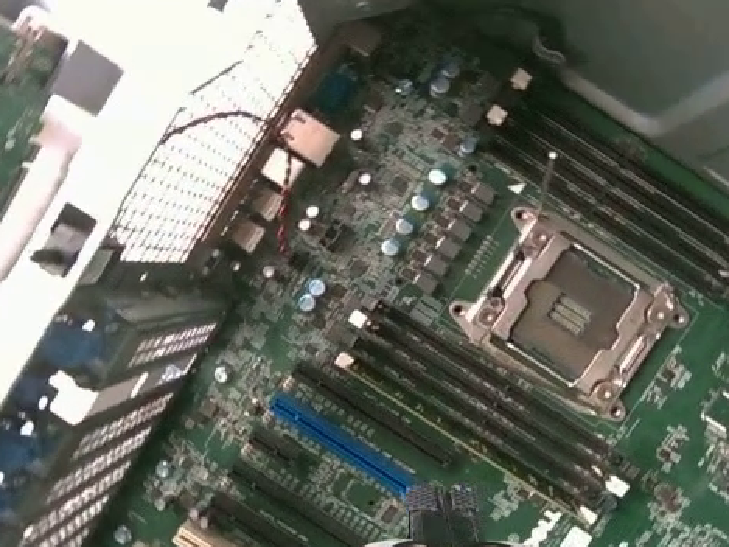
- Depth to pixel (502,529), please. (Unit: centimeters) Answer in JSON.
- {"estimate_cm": 30.1}
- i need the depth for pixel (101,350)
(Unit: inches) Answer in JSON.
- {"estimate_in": 8.1}
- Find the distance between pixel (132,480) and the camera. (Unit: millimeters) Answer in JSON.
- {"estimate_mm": 319}
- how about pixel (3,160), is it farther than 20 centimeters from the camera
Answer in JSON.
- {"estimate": true}
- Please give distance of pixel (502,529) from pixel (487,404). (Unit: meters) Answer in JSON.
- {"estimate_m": 0.065}
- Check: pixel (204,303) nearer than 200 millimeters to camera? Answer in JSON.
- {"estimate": false}
